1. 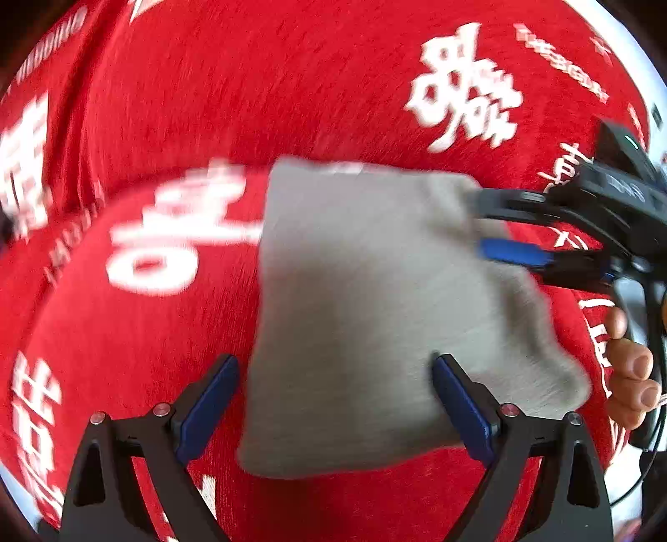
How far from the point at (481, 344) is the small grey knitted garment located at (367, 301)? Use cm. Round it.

7

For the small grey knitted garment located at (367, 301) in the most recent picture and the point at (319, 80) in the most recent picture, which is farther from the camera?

point at (319, 80) in the most recent picture

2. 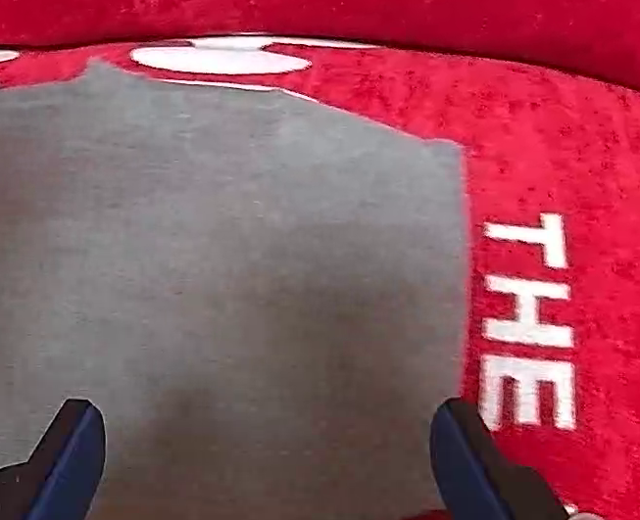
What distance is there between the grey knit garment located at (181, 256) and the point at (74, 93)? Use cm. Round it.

14

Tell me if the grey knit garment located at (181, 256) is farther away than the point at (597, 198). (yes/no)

No.

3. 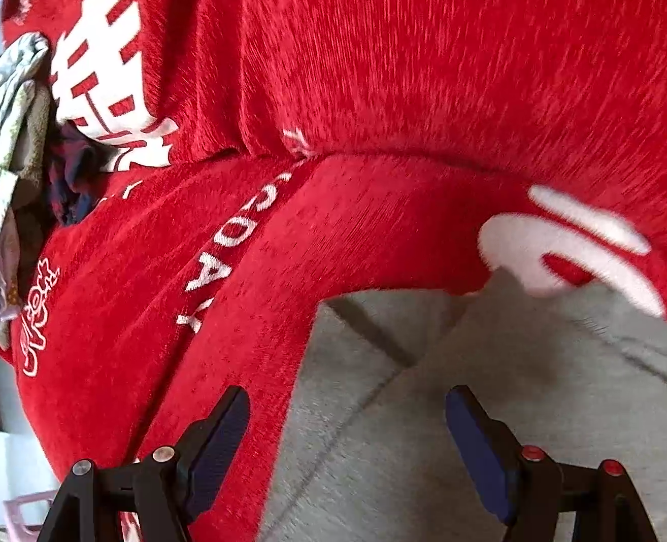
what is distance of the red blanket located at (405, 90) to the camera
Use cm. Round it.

14

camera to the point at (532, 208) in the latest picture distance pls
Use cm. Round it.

17

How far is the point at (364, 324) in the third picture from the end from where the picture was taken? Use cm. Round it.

14

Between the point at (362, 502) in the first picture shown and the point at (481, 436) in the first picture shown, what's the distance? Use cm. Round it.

10

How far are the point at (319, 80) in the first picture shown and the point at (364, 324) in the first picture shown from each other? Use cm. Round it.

27

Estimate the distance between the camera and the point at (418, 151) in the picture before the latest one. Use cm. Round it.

24

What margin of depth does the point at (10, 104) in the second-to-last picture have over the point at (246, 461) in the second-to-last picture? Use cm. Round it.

13

